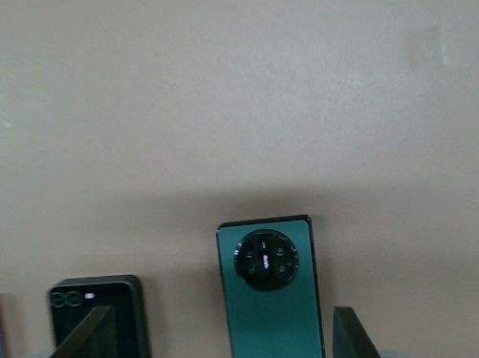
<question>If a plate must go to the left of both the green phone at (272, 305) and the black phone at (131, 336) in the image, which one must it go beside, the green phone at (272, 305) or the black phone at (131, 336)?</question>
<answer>the black phone</answer>
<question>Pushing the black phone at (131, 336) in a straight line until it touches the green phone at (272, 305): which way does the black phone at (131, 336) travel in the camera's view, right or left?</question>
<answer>right</answer>
